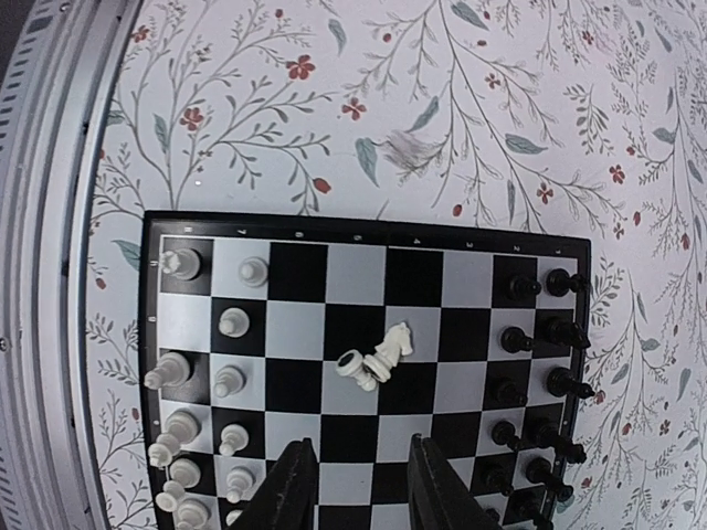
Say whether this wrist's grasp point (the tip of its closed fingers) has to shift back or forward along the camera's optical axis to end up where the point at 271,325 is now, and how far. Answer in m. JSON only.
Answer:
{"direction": "forward", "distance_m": 0.104}

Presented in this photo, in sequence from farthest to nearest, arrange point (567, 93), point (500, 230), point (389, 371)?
point (567, 93)
point (500, 230)
point (389, 371)

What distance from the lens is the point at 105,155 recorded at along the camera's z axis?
206 millimetres

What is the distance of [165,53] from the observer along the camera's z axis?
21.2 centimetres

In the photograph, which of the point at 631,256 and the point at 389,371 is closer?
the point at 389,371

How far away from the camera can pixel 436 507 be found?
65mm

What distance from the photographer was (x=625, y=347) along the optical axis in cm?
23.7

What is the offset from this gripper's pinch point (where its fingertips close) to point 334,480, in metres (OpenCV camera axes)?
(-0.014, 0.077, 0.103)

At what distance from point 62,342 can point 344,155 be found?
228 mm

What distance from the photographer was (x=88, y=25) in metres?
0.205

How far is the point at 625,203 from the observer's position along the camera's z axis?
9.48 inches

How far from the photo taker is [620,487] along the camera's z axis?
0.769 feet

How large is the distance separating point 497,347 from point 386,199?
0.111 m

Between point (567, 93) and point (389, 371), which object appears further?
point (567, 93)

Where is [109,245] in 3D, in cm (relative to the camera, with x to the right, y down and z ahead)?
(-15.6, -1.0, 20.5)

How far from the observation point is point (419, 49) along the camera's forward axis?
8.99 inches

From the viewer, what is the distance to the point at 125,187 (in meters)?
0.207

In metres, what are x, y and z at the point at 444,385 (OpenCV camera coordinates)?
(0.051, 0.071, 0.205)

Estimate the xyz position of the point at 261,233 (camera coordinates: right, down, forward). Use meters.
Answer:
(-0.051, -0.015, 0.199)

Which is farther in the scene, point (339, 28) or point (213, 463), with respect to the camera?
point (339, 28)

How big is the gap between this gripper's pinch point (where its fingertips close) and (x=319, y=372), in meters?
0.108

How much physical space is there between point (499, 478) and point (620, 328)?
146 mm

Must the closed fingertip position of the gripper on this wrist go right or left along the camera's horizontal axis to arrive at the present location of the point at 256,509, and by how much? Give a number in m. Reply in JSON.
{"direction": "left", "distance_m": 0.020}

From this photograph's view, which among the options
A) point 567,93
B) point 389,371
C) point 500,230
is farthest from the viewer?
point 567,93

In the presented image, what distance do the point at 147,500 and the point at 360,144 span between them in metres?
0.283

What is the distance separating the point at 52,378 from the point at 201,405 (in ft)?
0.411

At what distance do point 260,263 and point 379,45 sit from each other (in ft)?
0.539
